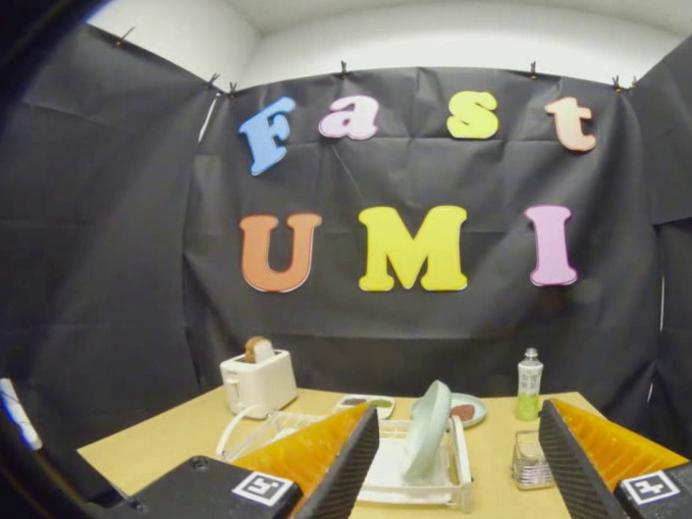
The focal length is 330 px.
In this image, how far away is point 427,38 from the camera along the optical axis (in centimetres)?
118.9

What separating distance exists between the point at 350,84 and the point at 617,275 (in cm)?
133.7

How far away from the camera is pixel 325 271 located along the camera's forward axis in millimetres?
1090

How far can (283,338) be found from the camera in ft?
3.619

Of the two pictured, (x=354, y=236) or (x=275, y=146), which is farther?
(x=275, y=146)

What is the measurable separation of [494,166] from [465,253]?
0.369m

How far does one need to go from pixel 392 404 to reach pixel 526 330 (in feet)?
1.636

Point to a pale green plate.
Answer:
(427, 431)

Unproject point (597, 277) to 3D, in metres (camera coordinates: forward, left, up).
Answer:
(0.845, -0.812, -0.062)

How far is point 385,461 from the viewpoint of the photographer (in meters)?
0.500

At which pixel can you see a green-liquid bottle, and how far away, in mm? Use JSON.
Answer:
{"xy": [528, 385], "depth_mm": 625}

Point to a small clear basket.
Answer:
(531, 461)

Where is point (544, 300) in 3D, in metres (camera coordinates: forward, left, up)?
(0.891, -0.618, -0.147)

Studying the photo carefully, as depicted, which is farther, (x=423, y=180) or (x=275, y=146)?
(x=275, y=146)

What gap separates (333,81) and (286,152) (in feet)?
1.374

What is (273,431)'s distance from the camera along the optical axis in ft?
2.094

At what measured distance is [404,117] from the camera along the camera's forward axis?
43.44 inches

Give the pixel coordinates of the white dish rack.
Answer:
(412, 494)

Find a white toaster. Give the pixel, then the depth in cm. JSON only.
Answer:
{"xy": [259, 378], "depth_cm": 73.3}

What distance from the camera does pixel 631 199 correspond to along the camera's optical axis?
81.3 cm

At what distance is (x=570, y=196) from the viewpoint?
89.6 cm
